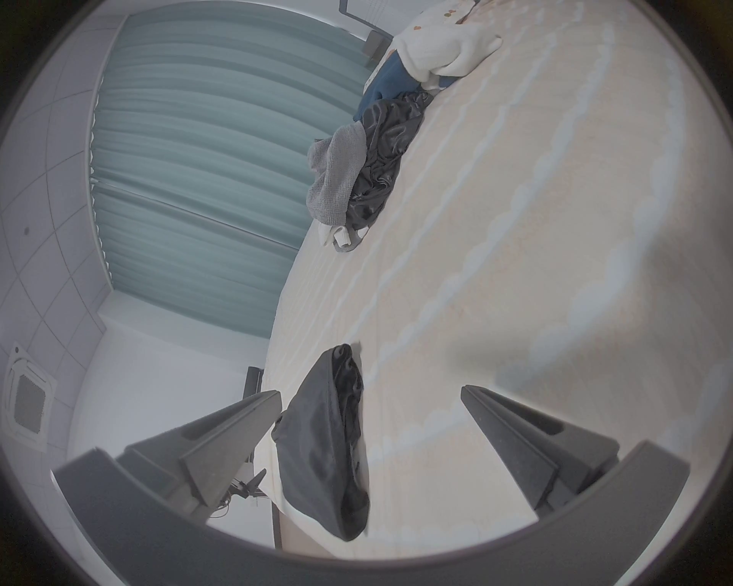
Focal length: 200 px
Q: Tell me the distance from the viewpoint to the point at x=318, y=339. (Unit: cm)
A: Approximately 38.4 cm.
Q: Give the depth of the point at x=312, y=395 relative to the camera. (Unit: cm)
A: Depth: 22.7 cm.
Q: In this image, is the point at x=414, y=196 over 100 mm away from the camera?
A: yes
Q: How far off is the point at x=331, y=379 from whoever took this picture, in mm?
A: The depth is 212 mm.
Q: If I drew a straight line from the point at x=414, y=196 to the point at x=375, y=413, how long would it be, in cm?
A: That's roughly 24.9 cm.
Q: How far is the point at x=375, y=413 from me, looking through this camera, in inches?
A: 6.9 in or so.
